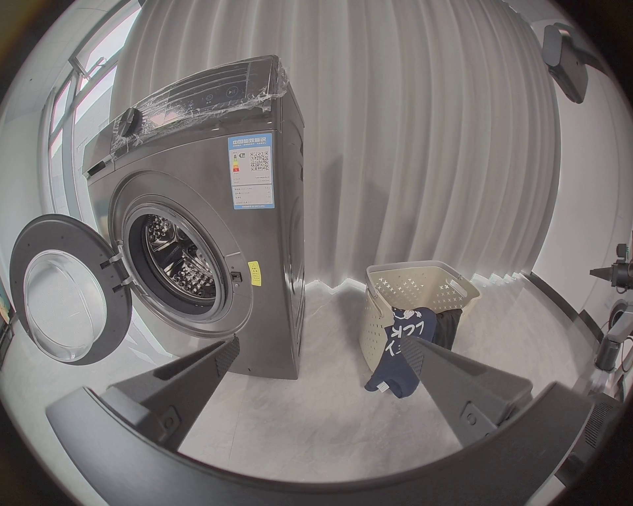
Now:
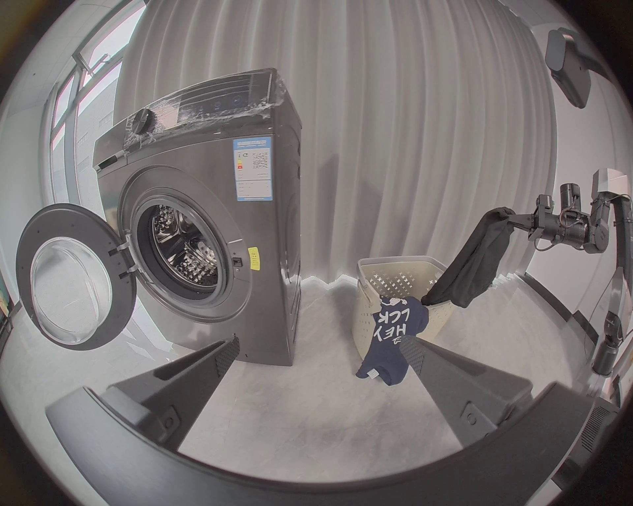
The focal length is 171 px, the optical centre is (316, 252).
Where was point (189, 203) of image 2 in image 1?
[181, 212]
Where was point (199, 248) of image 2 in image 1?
[197, 256]
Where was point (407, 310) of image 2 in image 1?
[422, 323]
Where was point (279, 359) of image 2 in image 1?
[284, 373]
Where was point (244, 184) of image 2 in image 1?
[241, 189]
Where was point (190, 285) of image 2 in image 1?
[188, 298]
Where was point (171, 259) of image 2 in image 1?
[168, 268]
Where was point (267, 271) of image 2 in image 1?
[270, 284]
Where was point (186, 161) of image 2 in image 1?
[176, 164]
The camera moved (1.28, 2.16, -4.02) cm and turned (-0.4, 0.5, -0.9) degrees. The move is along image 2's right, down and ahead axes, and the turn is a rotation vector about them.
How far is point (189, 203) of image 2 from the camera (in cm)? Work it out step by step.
In image 1: (181, 212)
Lens distortion: too large to triangulate
Depth ≈ 30.5 cm
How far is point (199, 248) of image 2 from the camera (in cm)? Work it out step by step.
In image 1: (197, 256)
Lens distortion: too large to triangulate
Depth ≈ 70.1 cm
